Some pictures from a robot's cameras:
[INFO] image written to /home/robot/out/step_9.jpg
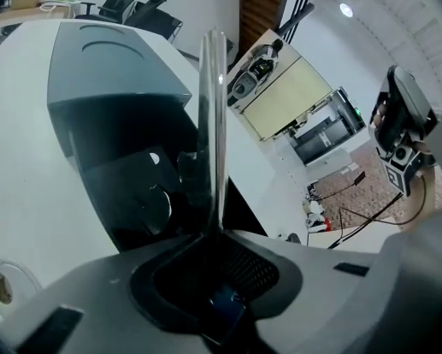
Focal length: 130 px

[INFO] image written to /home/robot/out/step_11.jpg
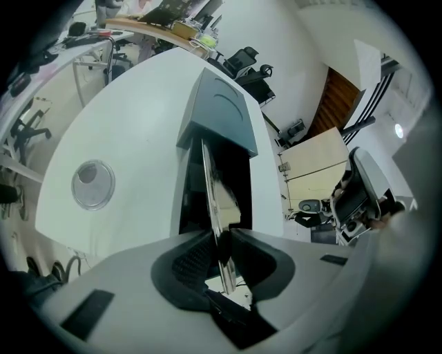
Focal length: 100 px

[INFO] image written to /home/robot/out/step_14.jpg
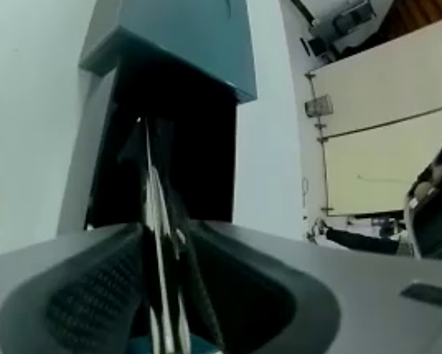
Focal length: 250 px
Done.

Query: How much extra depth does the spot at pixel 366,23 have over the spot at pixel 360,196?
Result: around 1.35 metres
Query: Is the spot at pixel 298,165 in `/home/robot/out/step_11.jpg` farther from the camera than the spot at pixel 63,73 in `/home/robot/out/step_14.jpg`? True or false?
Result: true
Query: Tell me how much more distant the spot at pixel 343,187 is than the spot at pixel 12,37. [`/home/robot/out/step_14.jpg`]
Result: around 3.17 metres
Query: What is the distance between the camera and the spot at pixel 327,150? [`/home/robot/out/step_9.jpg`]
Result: around 5.31 metres
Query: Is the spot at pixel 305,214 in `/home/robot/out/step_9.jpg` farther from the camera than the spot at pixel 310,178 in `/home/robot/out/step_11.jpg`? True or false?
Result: true
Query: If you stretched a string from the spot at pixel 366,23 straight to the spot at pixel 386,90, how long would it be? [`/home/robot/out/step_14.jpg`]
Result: around 2.75 metres
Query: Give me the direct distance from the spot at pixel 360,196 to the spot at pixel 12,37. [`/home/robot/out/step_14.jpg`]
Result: around 3.58 metres
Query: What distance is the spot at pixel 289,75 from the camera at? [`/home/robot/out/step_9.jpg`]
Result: around 2.33 metres
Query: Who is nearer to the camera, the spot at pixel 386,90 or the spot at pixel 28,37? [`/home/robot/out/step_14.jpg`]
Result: the spot at pixel 28,37
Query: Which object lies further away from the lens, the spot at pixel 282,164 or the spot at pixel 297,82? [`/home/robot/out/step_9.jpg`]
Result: the spot at pixel 282,164
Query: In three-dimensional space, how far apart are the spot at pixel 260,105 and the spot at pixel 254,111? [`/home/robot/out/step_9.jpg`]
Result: around 0.22 metres
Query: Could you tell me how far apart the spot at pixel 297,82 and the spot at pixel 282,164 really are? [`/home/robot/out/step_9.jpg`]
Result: around 2.19 metres
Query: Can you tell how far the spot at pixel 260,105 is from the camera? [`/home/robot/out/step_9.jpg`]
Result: around 2.99 metres
